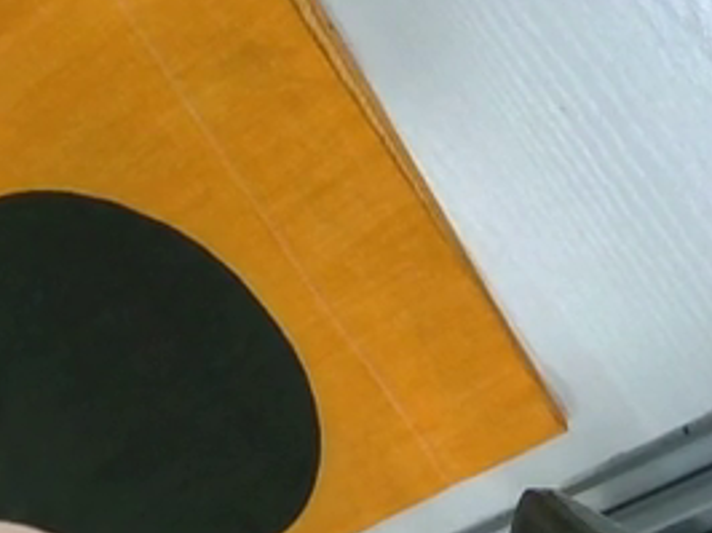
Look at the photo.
Tell me how far into the scene the spot at pixel (121, 38) sits, measured from the camera. (Unit: cm) Reply in plain English. -> Around 33.8 cm.
distance from camera to the spot at pixel (467, 135), in cm? Reply in plain English. -> The depth is 33.6 cm.
How far into the scene is the spot at pixel (180, 258), counting from the camera, in cm? Reply in plain English. -> It's about 35.9 cm away.
Can you tell how far the spot at pixel (483, 129) is from the camera, in cm? Reply in plain English. -> I'd say 33.4 cm.
Work out how far the spot at pixel (386, 408) is from the camera's viewpoint. (Unit: cm) Reply in plain English. -> Somewhere near 36.5 cm.
The spot at pixel (408, 258) — depth, in cm? Reply in plain English. -> That's 34.8 cm.
How far into the scene is the spot at pixel (611, 320), counting from the camera, in cm? Reply in plain English. -> Roughly 34.7 cm from the viewpoint.
